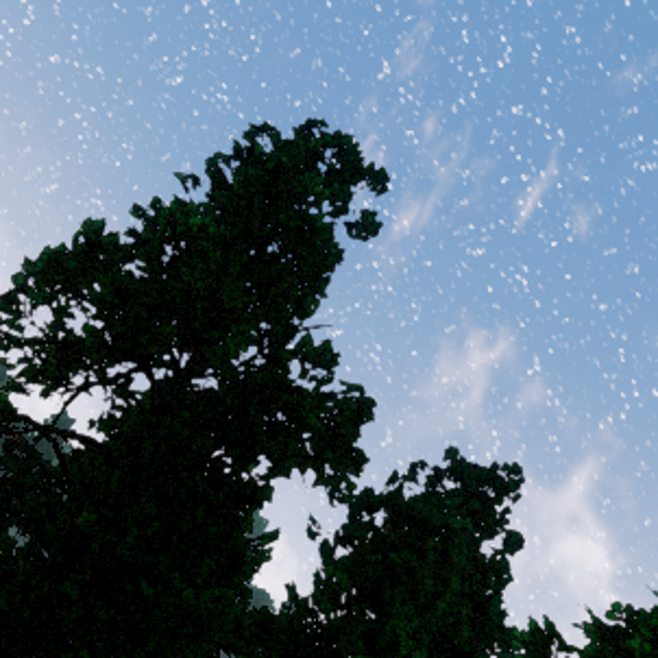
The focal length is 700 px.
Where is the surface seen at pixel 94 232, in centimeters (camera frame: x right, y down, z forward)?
(-1071, -445, 2991)

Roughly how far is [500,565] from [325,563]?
2320cm

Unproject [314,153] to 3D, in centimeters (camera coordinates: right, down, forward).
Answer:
(-129, -1196, 4633)

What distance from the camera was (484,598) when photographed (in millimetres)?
42353

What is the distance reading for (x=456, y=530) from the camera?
27.3 metres

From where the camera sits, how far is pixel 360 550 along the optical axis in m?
26.6

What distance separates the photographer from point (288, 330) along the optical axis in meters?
31.9

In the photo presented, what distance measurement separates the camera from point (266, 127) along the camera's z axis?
158 feet

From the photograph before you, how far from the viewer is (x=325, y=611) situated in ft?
81.7

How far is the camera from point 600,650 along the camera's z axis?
1564cm

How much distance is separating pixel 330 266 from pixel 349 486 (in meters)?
13.4

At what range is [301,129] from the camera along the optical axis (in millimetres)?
47446

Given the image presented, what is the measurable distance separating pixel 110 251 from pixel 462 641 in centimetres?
2671

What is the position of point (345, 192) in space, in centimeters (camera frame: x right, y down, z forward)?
(69, -905, 4536)

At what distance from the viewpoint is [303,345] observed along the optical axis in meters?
32.8

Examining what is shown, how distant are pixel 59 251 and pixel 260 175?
1618 centimetres
